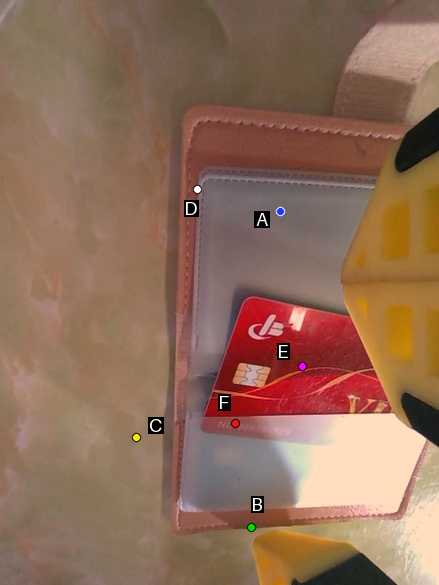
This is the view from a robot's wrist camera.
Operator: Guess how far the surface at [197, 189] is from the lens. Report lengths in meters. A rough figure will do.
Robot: 0.10
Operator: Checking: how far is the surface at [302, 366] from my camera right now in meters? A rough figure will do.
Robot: 0.12
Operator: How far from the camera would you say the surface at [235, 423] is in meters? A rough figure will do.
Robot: 0.13
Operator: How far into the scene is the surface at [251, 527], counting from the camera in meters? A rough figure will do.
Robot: 0.16
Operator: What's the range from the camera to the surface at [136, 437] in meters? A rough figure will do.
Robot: 0.13
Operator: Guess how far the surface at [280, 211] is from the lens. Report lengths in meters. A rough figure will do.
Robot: 0.11
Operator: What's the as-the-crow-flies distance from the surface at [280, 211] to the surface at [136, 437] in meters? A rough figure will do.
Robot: 0.10
